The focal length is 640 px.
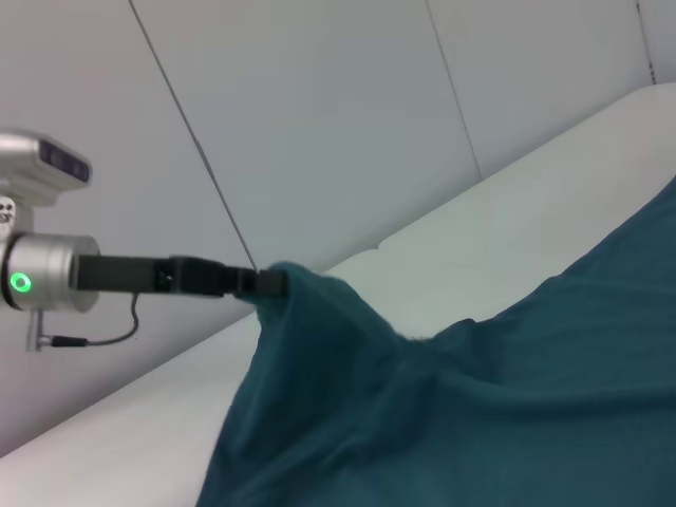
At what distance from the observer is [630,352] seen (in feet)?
1.489

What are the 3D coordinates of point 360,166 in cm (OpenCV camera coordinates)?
(2.3, -12.6, 90.0)

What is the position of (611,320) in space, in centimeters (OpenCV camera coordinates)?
(20.7, 5.0, 50.0)

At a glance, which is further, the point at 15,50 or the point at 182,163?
the point at 182,163

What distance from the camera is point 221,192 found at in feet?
2.692

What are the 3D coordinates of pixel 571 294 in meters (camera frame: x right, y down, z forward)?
(0.197, 0.033, 0.558)

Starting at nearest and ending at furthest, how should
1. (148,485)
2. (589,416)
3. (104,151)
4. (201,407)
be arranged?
1. (589,416)
2. (148,485)
3. (201,407)
4. (104,151)

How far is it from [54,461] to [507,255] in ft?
1.710

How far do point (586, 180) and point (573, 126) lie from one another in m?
0.291

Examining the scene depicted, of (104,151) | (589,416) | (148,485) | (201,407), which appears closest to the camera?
(589,416)

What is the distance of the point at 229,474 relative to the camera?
0.456m

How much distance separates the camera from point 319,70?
84.7 cm

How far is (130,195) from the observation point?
30.36 inches

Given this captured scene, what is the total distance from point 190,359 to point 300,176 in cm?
27.8

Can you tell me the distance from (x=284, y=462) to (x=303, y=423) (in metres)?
0.030

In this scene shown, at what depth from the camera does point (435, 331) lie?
0.601 meters

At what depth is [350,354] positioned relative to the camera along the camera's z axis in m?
0.470

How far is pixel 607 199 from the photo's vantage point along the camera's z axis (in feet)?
2.374

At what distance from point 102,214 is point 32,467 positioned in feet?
0.938

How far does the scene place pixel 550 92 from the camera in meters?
1.024

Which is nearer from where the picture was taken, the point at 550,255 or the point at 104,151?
the point at 550,255

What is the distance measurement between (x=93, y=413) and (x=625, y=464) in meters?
0.589

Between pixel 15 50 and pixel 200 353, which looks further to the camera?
pixel 200 353
